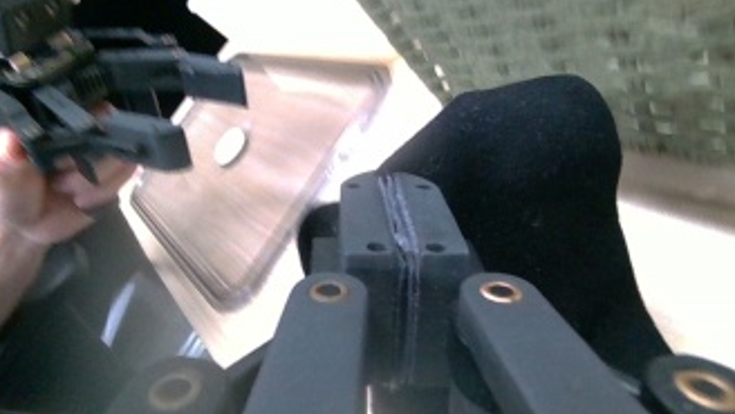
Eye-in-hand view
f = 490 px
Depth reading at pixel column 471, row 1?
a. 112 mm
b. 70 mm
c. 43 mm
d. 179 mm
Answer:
d
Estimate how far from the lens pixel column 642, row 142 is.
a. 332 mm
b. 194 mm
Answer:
b
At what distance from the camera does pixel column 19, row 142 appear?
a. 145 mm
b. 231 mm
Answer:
b
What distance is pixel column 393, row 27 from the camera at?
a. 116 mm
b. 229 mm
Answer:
b
